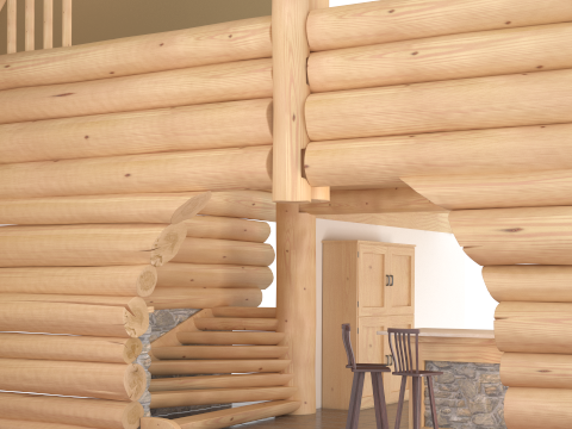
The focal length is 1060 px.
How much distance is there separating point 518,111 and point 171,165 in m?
3.91

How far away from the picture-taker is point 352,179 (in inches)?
405

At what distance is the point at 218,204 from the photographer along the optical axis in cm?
1505

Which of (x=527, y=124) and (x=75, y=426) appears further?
(x=75, y=426)

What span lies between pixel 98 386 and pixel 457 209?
15.2 ft

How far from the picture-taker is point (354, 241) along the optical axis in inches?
586

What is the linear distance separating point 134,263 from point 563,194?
5.01 meters

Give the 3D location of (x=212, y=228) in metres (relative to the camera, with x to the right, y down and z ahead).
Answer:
(-1.03, 0.20, 15.02)

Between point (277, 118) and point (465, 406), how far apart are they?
12.1 feet

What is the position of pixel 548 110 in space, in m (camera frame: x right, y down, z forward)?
(2.29, -0.91, 9.18)

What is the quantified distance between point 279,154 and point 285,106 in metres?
0.47

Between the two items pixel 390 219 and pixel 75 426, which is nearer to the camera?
pixel 75 426

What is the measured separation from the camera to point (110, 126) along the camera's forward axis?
11901 mm

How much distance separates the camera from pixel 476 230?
9.36m

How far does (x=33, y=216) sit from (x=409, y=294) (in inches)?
243

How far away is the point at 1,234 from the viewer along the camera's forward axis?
12.9 metres

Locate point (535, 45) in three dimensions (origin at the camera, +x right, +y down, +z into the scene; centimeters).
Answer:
(220, -148, 931)

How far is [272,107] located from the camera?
10829mm

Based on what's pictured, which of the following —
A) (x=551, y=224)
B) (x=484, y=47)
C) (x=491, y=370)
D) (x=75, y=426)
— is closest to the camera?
(x=551, y=224)

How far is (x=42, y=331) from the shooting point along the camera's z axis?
40.8 feet

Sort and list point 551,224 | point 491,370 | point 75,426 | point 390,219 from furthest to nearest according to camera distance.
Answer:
point 390,219, point 75,426, point 491,370, point 551,224

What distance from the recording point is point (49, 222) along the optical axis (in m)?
12.5

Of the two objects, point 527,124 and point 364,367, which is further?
point 364,367
